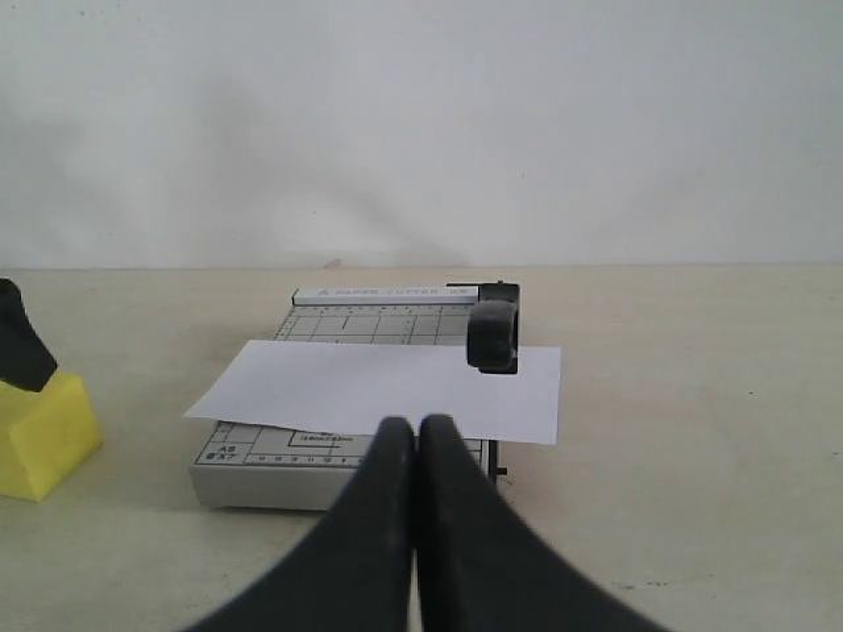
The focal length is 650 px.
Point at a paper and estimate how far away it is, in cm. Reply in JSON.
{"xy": [318, 387], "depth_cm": 45.4}
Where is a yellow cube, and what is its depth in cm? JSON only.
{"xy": [48, 427], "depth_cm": 43.0}
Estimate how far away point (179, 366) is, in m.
0.57
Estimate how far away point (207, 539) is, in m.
0.39
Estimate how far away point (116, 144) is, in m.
0.71
